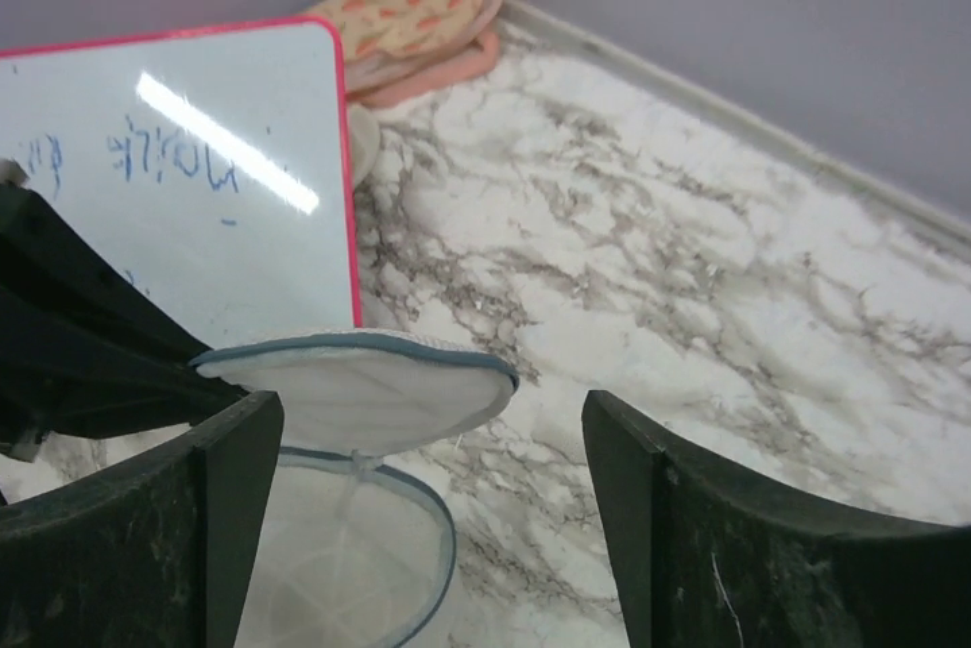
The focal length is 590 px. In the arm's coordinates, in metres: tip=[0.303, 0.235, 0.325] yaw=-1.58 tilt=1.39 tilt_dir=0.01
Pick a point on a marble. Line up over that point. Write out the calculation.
Marble: pixel (592, 239)
Spot straight below the gripper: (493, 566)
Gap right in the image ≈ 0.104 m
Gap up in the image ≈ 0.275 m
Image right, in the arm's axes = (cos(yaw), sin(yaw)) = (cos(-1.58), sin(-1.58)) = (-0.009, -1.000)
Image up, in the arm's axes = (-sin(yaw), cos(yaw)) = (1.000, -0.009)
Move = gap right × image right + gap up × image up = 0.104 × (-0.009, -1.000) + 0.275 × (1.000, -0.009) = (0.274, -0.106) m
New position = tip + move = (0.303, 0.235) + (0.274, -0.106) = (0.577, 0.129) m
Distance to move = √(0.274² + (-0.106)²) = 0.294 m
Already lined up (within 0.02 m)? 0.294 ≥ 0.02, so no
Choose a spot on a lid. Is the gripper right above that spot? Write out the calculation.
Lid: pixel (382, 390)
Spot straight below the gripper: (493, 566)
Gap right in the image ≈ -0.031 m
Gap up in the image ≈ 0.040 m
Image right, in the arm's axes = (cos(yaw), sin(yaw)) = (cos(-1.58), sin(-1.58)) = (-0.009, -1.000)
Image up, in the arm's axes = (-sin(yaw), cos(yaw)) = (1.000, -0.009)
Move = gap right × image right + gap up × image up = -0.031 × (-0.009, -1.000) + 0.040 × (1.000, -0.009) = (0.040, 0.031) m
New position = tip + move = (0.303, 0.235) + (0.040, 0.031) = (0.343, 0.266) m
Distance to move = √(0.040² + 0.031²) = 0.051 m
Lined up (within 0.02 m)? 0.051 ≥ 0.02, so no
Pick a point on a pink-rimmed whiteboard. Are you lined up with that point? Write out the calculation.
Pink-rimmed whiteboard: pixel (171, 131)
Spot straight below the gripper: (493, 566)
Gap right in the image ≈ -0.238 m
Gap up in the image ≈ 0.315 m
Image right, in the arm's axes = (cos(yaw), sin(yaw)) = (cos(-1.58), sin(-1.58)) = (-0.009, -1.000)
Image up, in the arm's axes = (-sin(yaw), cos(yaw)) = (1.000, -0.009)
Move = gap right × image right + gap up × image up = -0.238 × (-0.009, -1.000) + 0.315 × (1.000, -0.009) = (0.317, 0.235) m
New position = tip + move = (0.303, 0.235) + (0.317, 0.235) = (0.620, 0.470) m
Distance to move = √(0.317² + 0.235²) = 0.395 m
Lined up (within 0.02 m)? 0.395 ≥ 0.02, so no
